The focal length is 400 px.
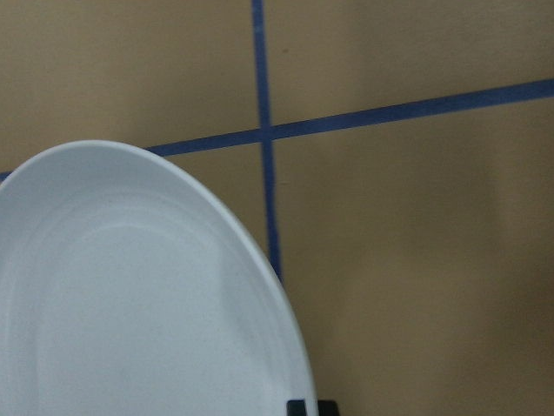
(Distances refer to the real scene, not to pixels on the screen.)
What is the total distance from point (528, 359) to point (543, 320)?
0.024m

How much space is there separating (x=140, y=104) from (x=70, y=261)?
0.172 metres

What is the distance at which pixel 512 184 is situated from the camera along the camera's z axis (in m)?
0.229

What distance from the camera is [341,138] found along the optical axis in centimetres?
27.2

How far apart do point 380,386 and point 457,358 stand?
0.169 feet

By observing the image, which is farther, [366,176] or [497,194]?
[366,176]

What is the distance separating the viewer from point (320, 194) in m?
0.279

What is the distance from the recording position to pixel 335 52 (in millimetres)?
273

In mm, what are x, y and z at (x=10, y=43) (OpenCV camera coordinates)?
(-278, -171, 417)

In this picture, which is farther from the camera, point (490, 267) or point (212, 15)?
point (212, 15)

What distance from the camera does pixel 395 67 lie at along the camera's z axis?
0.842 ft

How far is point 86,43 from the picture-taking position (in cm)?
37.1

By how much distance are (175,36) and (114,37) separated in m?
0.068

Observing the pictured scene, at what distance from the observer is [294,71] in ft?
0.938

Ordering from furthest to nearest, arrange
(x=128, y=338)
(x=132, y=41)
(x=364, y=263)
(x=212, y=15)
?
(x=132, y=41) > (x=212, y=15) > (x=364, y=263) > (x=128, y=338)

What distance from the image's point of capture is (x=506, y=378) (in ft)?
0.745

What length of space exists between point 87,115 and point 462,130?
316 millimetres

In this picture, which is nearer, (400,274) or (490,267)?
(490,267)

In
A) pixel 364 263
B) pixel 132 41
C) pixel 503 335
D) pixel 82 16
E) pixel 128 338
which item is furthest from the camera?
pixel 82 16

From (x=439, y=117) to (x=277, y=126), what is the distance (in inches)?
4.30

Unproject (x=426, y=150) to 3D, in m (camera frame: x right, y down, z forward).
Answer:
(0.093, -0.036, 0.249)

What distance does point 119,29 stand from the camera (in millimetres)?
355

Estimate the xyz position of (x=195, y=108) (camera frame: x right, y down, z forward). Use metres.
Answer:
(-0.065, -0.080, 0.321)
